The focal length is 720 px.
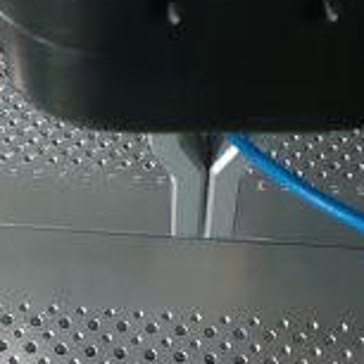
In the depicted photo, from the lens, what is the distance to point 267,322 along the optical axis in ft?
1.64

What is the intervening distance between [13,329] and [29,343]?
0.052 feet

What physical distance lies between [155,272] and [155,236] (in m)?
0.03

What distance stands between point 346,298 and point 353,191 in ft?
0.33

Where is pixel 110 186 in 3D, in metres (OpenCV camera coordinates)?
(-0.057, 0.004, 0.571)

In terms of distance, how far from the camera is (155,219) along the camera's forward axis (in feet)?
1.81

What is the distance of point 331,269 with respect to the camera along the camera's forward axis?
53.0 cm

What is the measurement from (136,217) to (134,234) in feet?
0.05

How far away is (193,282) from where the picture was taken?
516 millimetres

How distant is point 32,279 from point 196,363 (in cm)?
13.1

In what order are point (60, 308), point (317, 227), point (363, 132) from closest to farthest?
point (60, 308) < point (317, 227) < point (363, 132)

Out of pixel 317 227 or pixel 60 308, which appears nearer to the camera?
pixel 60 308

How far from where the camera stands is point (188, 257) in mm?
529

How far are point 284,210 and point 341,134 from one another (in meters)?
0.10

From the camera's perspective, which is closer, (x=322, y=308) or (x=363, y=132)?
(x=322, y=308)

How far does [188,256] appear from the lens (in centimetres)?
53.2

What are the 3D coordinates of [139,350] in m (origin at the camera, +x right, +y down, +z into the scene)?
(-0.029, 0.113, 0.479)

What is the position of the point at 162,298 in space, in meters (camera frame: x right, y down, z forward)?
(-0.013, 0.082, 0.506)

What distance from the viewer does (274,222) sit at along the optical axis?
0.56 meters

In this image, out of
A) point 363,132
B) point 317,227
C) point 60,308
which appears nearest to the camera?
point 60,308

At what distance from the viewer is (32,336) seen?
481mm

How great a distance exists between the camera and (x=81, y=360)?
0.47m
